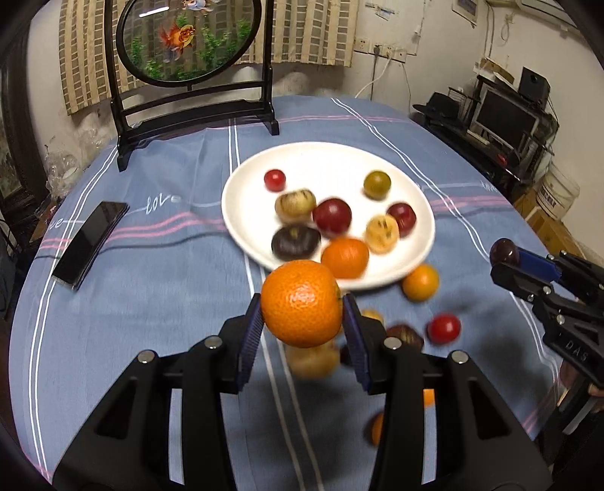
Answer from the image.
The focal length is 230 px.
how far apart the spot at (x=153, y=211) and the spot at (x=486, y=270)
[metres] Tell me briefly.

Roughly 0.459 metres in a straight line.

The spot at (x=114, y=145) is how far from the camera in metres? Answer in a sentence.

I'd estimate 0.403 metres.

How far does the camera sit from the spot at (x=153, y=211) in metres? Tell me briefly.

About 0.268 metres from the camera.

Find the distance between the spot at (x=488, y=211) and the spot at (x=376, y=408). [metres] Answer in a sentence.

That's roughly 0.371 metres.

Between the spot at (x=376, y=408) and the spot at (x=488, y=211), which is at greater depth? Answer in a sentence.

The spot at (x=488, y=211), it's more distant.

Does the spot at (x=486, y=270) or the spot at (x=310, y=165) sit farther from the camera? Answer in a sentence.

My answer is the spot at (x=310, y=165).

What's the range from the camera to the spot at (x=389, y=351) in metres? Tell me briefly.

0.072 metres or so.

